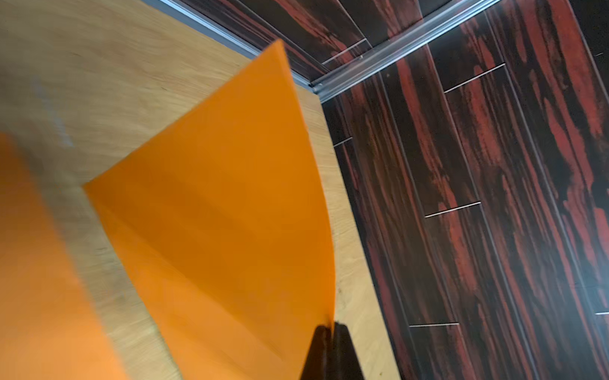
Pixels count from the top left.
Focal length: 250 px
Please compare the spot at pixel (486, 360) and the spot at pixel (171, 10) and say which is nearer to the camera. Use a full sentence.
Comparing how far the spot at pixel (486, 360) and the spot at pixel (171, 10) are from the camera, the nearer is the spot at pixel (171, 10).
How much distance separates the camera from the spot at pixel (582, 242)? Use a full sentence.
The spot at pixel (582, 242) sits 40.2cm from the camera.
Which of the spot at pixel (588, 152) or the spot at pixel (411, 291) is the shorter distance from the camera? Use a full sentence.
Of the spot at pixel (411, 291) and the spot at pixel (588, 152), the one nearer the lens is the spot at pixel (588, 152).
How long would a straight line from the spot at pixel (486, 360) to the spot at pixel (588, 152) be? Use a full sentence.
The estimated distance from the spot at pixel (588, 152) to the spot at pixel (486, 360) is 42.5cm.
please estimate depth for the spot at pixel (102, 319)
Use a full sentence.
The spot at pixel (102, 319) is at a depth of 19.0cm.
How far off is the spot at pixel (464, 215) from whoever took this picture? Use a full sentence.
Relative to the camera, the spot at pixel (464, 215) sits at a depth of 49.8cm.
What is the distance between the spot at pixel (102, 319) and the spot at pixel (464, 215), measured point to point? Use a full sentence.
In the real scene, the spot at pixel (102, 319) and the spot at pixel (464, 215) are separated by 56.9cm, point to point.
